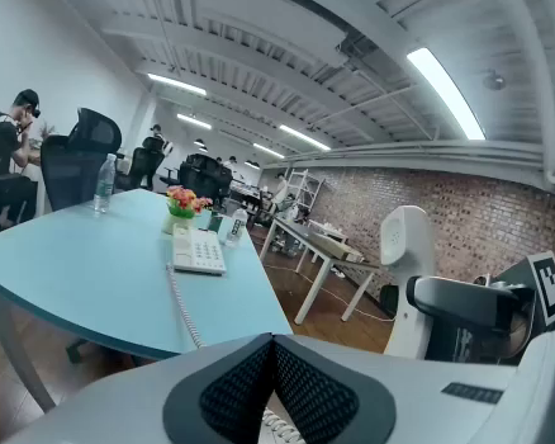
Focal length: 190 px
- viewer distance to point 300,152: 5.32 meters.
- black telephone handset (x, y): Not in the image.
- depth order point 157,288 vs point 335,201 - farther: Point 335,201.
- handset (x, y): 406,249
